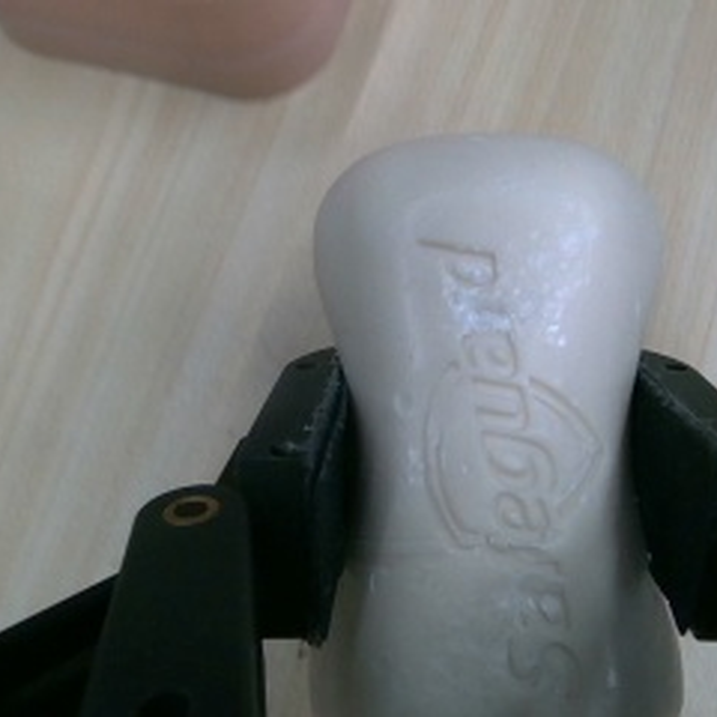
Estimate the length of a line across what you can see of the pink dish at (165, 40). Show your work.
Physical size ≈ 7.2 cm
Opposite edges: (31, 49), (333, 49)
Size in pixels = 333 − 31 = 302 px
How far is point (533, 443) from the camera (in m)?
0.072
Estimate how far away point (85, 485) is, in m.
0.134
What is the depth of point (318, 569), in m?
0.071
